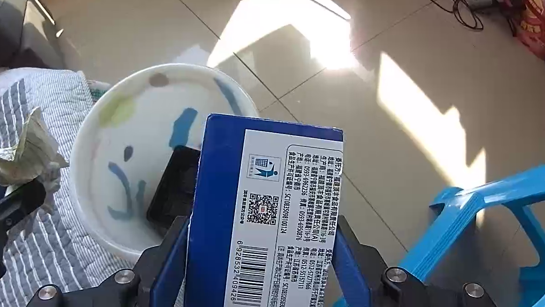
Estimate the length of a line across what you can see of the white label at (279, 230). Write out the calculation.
True span: about 3.6 cm
Edge pixels: (233, 225), (334, 238)
Apparent span = sqrt((334 - 233)^2 + (238 - 225)^2) = 102 px
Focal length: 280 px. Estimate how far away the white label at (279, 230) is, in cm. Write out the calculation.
Depth = focal length * true span / apparent span = 280 * 3.6 / 102 = 9.9 cm
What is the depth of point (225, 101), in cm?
27.6
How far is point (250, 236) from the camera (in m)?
0.093
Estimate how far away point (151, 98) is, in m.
0.287
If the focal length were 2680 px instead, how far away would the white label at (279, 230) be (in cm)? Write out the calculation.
Depth = focal length * true span / apparent span = 2680 * 3.6 / 102 = 94.6 cm
